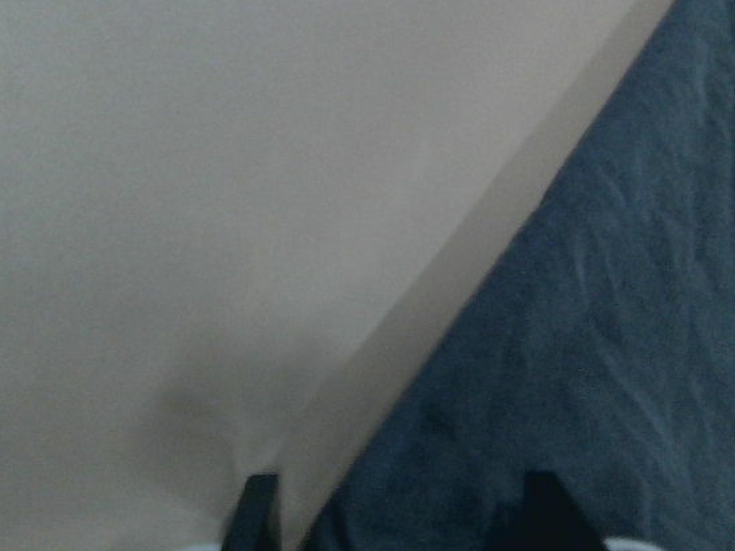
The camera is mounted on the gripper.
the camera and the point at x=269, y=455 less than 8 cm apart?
No
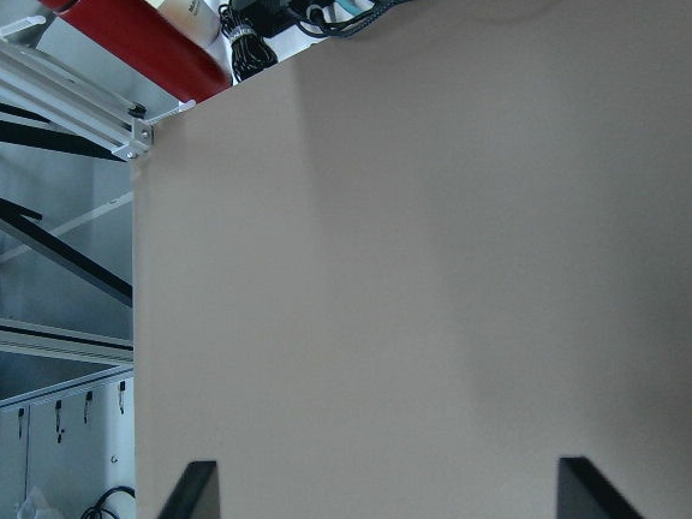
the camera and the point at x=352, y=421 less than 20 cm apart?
No
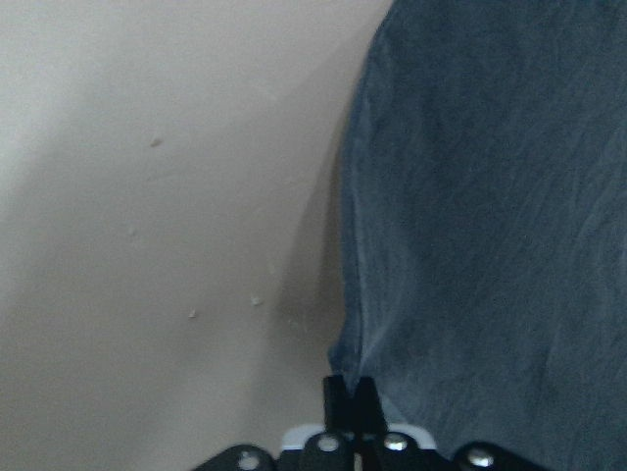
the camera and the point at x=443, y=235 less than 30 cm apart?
Yes
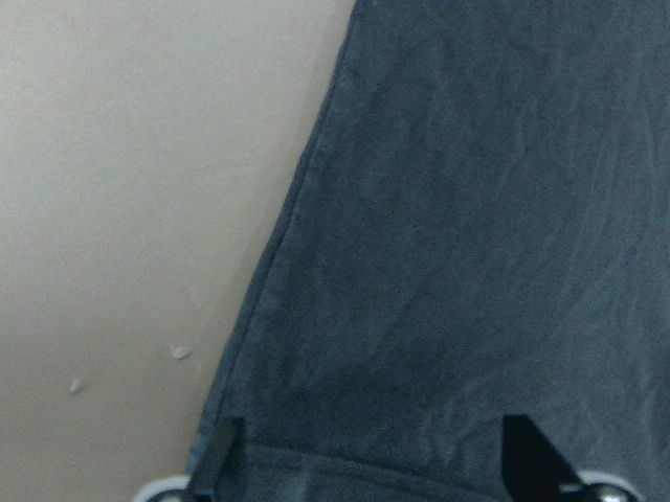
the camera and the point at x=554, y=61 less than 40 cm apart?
Yes
